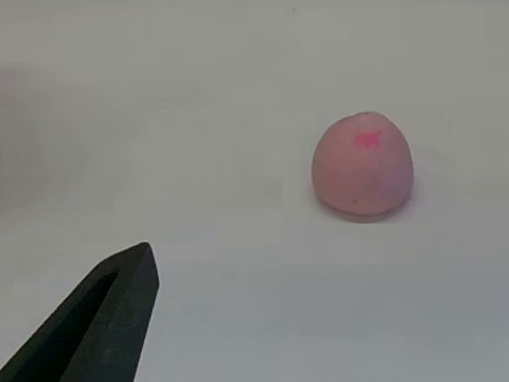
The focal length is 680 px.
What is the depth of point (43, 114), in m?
0.479
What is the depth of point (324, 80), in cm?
52.0
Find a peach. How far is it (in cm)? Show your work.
Pixel: (363, 164)
Endpoints: (362, 113), (362, 221)
Apparent size = 221 - 113 = 108 px
Physical size: about 6.1 cm
Distance = focal length * physical size / apparent size = 680 * 6.1 / 108 = 38.4 cm
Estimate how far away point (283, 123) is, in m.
0.472
